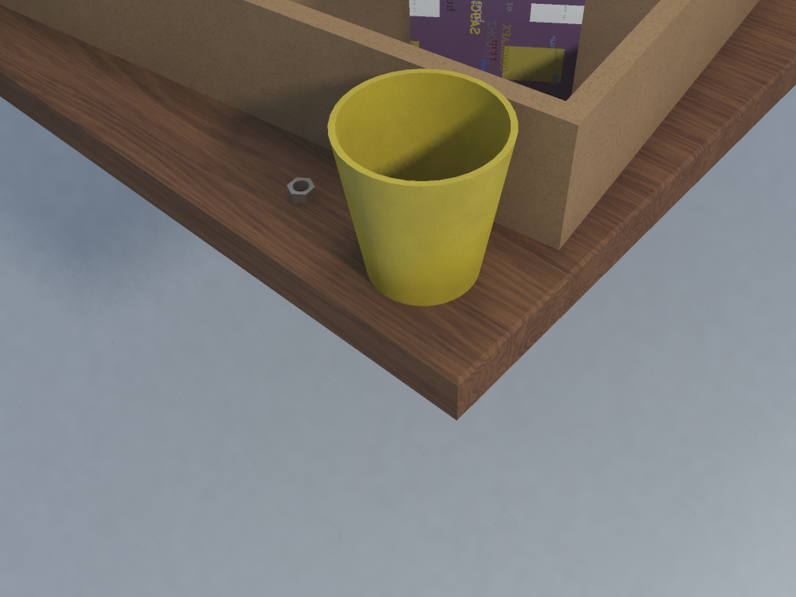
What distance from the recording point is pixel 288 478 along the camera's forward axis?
1.171 metres

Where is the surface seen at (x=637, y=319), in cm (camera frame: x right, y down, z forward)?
(35.8, 3.2, 133.7)

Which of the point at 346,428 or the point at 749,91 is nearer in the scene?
the point at 749,91

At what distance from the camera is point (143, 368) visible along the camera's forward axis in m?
1.299

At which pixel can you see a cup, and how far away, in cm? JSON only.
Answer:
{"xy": [423, 142], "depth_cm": 41.6}

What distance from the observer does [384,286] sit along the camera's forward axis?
41.1 cm

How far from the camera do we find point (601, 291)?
137.7cm

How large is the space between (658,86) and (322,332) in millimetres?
923

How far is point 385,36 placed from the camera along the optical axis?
1.405ft

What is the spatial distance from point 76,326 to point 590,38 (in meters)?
1.025

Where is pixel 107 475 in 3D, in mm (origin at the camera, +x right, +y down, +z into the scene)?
(-383, 233, 1181)

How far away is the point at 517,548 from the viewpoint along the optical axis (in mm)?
1098

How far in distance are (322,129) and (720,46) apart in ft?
0.831

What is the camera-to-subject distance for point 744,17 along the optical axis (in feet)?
1.858

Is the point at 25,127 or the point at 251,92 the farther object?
the point at 25,127

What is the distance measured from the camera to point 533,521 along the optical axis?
112.2 cm

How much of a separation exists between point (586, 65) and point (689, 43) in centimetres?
7.0

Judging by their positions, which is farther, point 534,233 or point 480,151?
point 534,233
